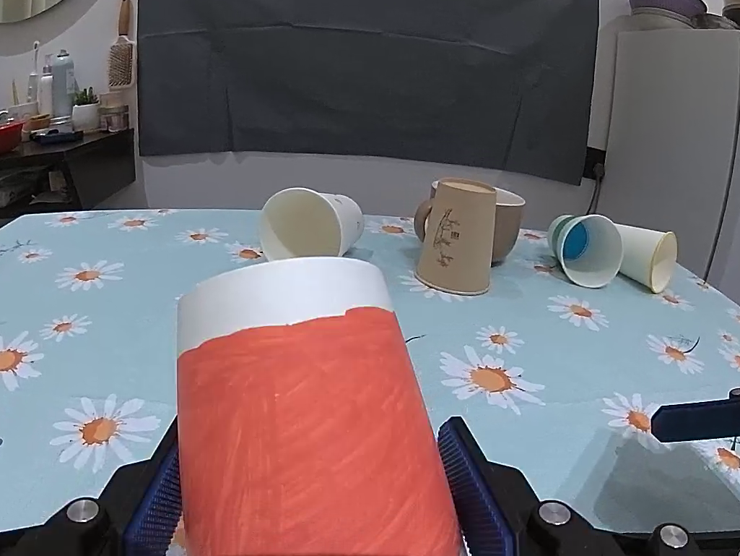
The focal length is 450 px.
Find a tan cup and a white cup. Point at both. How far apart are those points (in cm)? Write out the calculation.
Tan cup: at (460, 223), depth: about 33.7 cm
White cup: at (303, 223), depth: about 35.3 cm
Difference across the image: about 12.5 cm
Depth difference = 35.3 - 33.7 = 1.6 cm
Straight-line distance = sqrt(difference across the image^2 + depth difference^2) = sqrt(12.5^2 + 1.6^2) = 12.6 cm
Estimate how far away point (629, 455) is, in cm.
18.8
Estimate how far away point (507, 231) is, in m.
0.395
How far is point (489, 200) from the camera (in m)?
0.332
